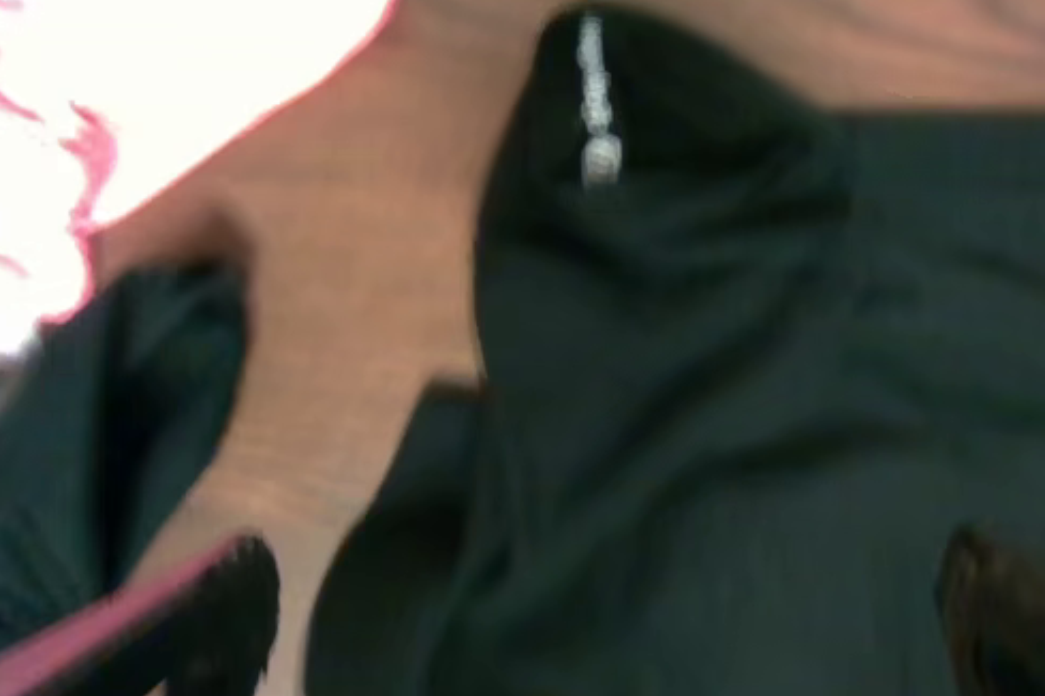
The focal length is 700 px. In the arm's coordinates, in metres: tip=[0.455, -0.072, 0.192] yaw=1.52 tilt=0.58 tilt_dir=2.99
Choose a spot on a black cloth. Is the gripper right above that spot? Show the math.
Black cloth: at (48, 489)
Where the gripper would land: (557, 456)
Offset right in the image ≈ -0.169 m
Offset up in the image ≈ -0.008 m
Image right, in the arm's axes = (cos(yaw), sin(yaw)) = (cos(1.52), sin(1.52)) = (0.051, 0.999)
Image up, in the arm's axes = (-sin(yaw), cos(yaw)) = (-0.999, 0.051)
Move = offset right × image right + offset up × image up = -0.169 × (0.051, 0.999) + (-0.008) × (-0.999, 0.051) = (-0.001, -0.169) m
Goal = tip + move = (0.455, -0.072) + (-0.001, -0.169) = (0.454, -0.241) m
Distance to move = √((-0.001)² + (-0.169)²) = 0.169 m
Lined up (within 0.02 m)? 0.169 ≥ 0.02, so no
